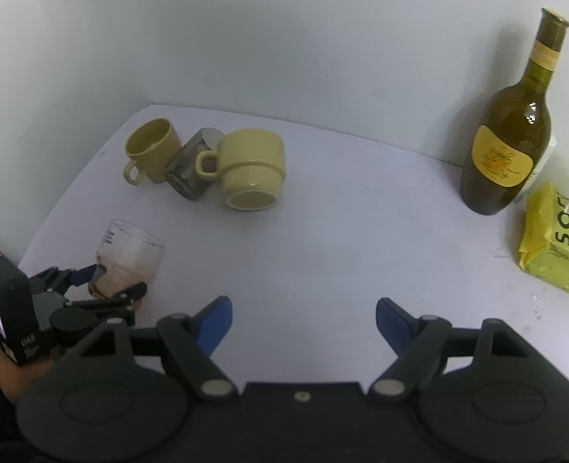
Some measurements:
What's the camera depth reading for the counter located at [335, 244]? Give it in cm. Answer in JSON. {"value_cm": 35.0}
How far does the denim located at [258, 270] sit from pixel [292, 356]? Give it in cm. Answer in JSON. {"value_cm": null}
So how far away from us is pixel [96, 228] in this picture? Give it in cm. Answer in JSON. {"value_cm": 44.1}
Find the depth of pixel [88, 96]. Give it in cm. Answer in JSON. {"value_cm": 61.7}
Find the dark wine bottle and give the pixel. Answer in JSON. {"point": [506, 134]}
